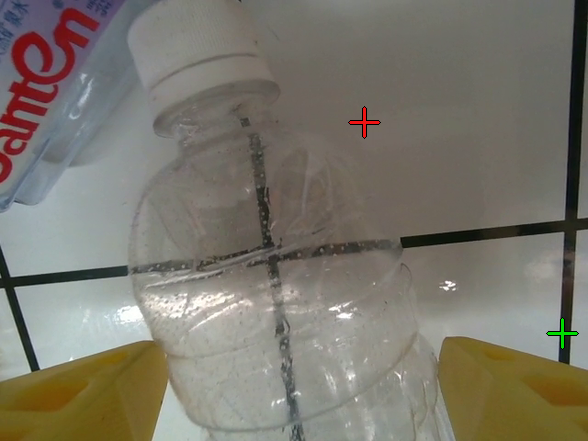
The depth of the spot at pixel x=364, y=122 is 11.5 centimetres.
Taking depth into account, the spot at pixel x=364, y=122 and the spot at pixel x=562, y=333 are 10.3 centimetres apart.
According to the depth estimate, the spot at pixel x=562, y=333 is 12.8 centimetres from the camera.
